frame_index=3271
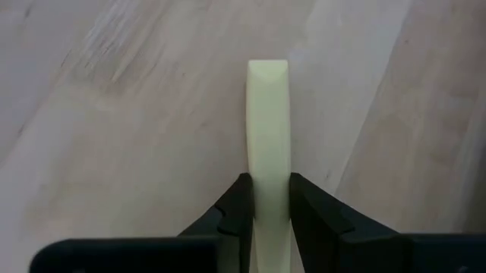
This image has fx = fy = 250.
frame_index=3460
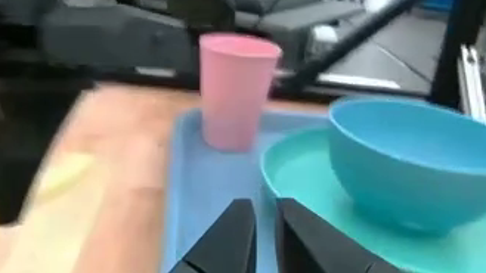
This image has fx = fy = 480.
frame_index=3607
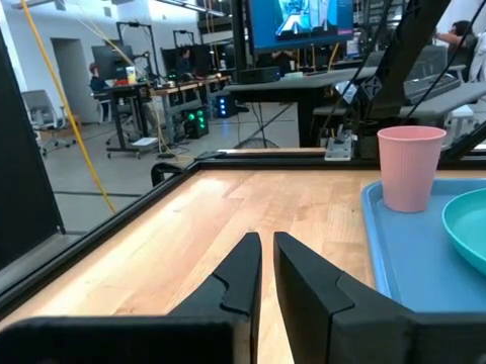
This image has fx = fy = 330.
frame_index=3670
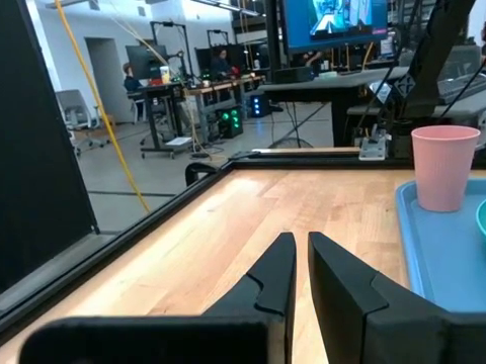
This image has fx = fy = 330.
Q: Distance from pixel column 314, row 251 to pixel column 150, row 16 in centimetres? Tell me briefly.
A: Best guess: 597 cm.
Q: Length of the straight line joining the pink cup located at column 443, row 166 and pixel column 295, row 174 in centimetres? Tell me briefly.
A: Somewhere around 32 cm.
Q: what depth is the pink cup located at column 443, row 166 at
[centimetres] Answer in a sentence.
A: It's 41 cm away.
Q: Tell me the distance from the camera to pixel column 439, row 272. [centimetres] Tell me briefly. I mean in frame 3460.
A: Around 35 cm.
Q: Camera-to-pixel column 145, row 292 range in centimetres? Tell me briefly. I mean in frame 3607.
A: Around 35 cm.
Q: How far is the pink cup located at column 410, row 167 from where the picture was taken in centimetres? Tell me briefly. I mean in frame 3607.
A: Approximately 44 cm.
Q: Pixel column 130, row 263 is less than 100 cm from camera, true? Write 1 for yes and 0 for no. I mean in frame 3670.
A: 1
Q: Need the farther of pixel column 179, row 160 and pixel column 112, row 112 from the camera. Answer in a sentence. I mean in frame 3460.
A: Pixel column 112, row 112 is further.
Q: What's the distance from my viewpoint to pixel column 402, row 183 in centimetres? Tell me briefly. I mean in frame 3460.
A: About 34 cm from the camera.
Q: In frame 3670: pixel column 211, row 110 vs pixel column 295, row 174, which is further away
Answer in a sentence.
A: It's pixel column 211, row 110.
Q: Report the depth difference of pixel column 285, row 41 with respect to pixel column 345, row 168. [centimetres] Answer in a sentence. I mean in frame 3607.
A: Pixel column 285, row 41 is farther by 55 cm.
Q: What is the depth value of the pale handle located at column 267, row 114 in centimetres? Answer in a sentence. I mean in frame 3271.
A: Its depth is about 10 cm.
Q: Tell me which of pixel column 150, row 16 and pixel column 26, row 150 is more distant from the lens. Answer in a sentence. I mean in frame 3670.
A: The farther one is pixel column 150, row 16.
